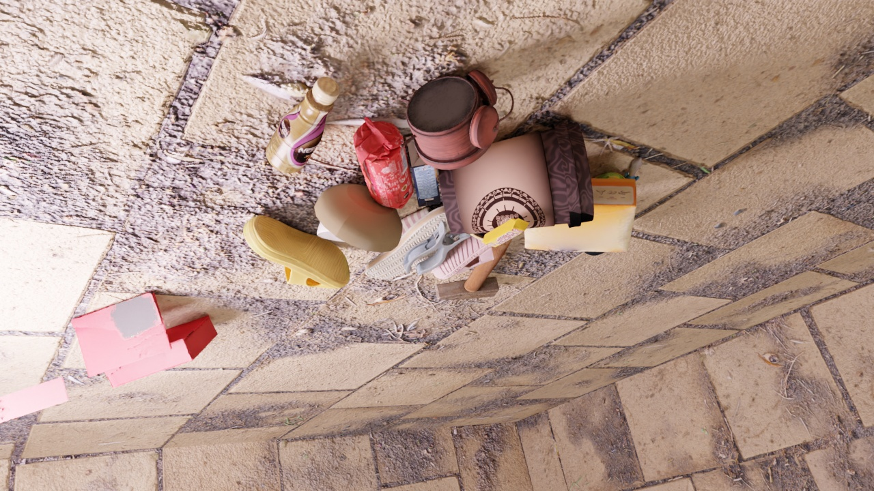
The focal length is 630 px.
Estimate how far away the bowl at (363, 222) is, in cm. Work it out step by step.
Edges: (316, 216), (399, 216)
Physical size across the line of sight ≈ 13.7 cm
Size in pixels = 399 − 316 = 83 px
Depth = focal length × physical size / size in pixels = 630 × 13.7 / 83 = 104.0 cm
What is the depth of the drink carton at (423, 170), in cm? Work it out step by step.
Edges: (411, 135), (426, 206)
Physical size across the line of sight ≈ 11.8 cm
Size in pixels = √((426 − 411)² + (206 − 135)²) = 73 px
Depth = focal length × physical size / size in pixels = 630 × 11.8 / 73 = 101.8 cm
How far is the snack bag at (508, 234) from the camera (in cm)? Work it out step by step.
Edges: (485, 244), (525, 221)
Physical size across the line of sight ≈ 7.3 cm
Size in pixels = √((525 − 485)² + (244 − 221)²) = 46 px
Depth = focal length × physical size / size in pixels = 630 × 7.3 / 46 = 100.0 cm
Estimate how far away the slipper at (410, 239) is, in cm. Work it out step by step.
Edges: (438, 207), (380, 279)
Physical size across the line of sight ≈ 18.3 cm
Size in pixels = √((438 − 380)² + (279 − 207)²) = 92 px
Depth = focal length × physical size / size in pixels = 630 × 18.3 / 92 = 125.3 cm
